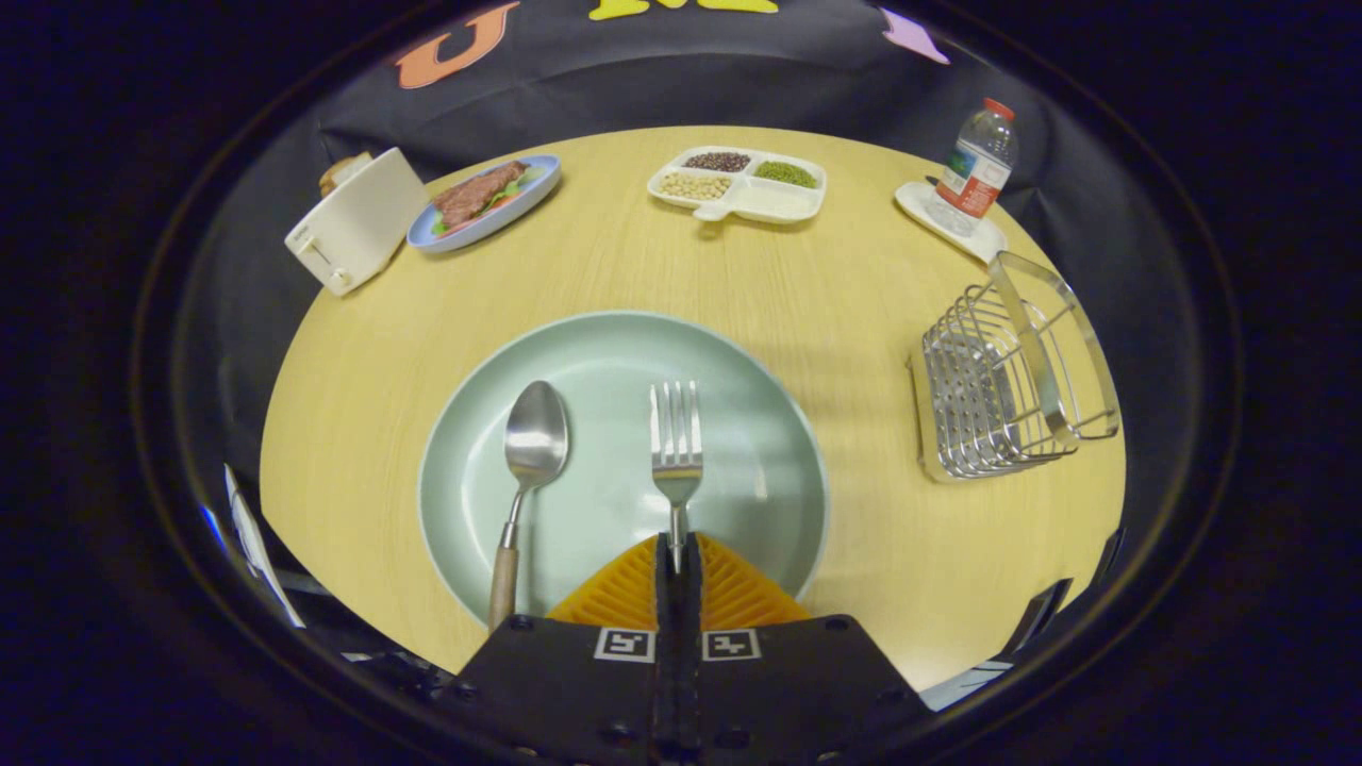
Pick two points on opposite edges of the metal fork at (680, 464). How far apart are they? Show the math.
Actual size ≈ 2.4 cm
Opposite edges: (651, 466), (702, 464)
Size in pixels = sqrt((702 - 651)^2 + (466 - 464)^2) = 51 px
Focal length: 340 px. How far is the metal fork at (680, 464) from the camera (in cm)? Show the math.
Depth = focal length * actual size / size in pixels = 340 * 2.4 / 51 = 16.0 cm
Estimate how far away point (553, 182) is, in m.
0.271
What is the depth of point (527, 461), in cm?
15.4
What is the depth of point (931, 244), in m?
0.238
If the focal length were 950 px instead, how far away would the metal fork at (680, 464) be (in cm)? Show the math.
Depth = focal length * actual size / size in pixels = 950 * 2.4 / 51 = 44.7 cm
